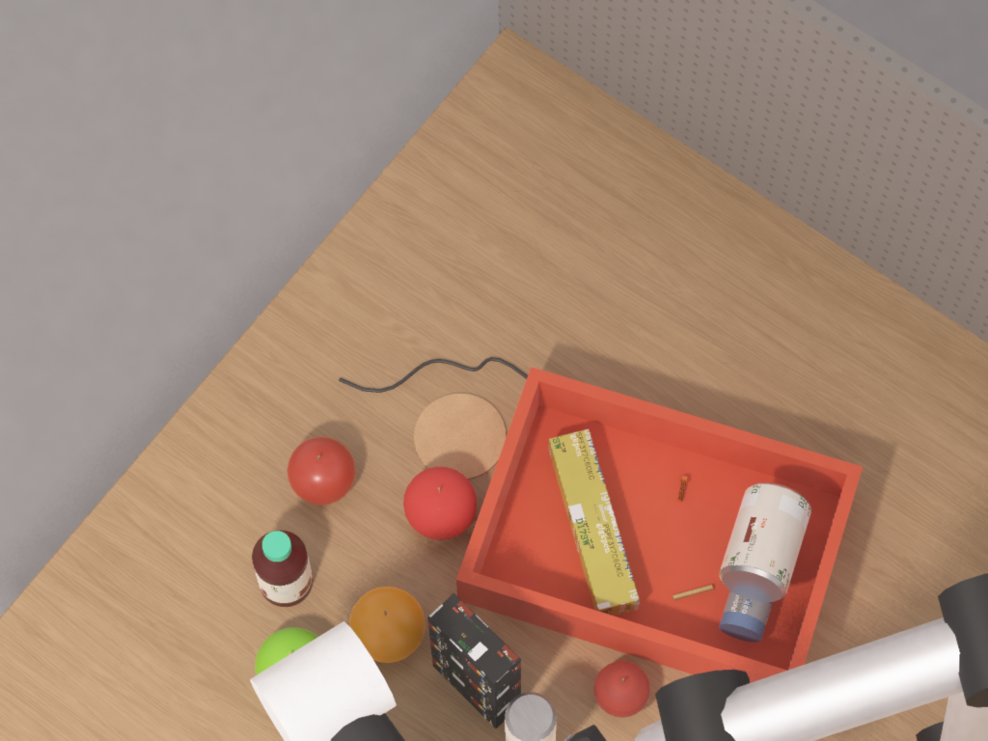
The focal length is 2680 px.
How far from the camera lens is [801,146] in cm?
296.8

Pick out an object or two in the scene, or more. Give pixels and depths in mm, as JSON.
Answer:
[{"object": "can", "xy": [765, 542], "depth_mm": 2832}, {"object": "coaster", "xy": [460, 434], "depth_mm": 3016}]

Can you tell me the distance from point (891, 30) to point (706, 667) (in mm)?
1669

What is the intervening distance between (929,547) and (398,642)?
600 millimetres

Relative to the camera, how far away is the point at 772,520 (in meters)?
2.85

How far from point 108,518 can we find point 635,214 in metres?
0.70

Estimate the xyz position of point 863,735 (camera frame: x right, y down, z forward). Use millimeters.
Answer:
(397, 393, 2884)

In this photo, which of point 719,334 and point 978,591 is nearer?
point 978,591

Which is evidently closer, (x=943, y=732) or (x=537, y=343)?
(x=943, y=732)

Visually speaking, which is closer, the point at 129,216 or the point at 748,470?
the point at 748,470

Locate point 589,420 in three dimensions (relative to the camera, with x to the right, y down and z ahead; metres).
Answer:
(0.107, 0.056, 3.021)

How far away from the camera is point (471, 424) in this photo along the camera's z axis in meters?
3.02

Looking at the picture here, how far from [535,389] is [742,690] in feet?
2.30

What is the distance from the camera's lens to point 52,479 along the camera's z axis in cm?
397.0

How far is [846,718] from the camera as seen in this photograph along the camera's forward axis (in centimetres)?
227.5

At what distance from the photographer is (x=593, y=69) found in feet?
10.35

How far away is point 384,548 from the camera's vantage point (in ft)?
9.74

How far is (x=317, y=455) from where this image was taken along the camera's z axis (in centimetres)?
293.8
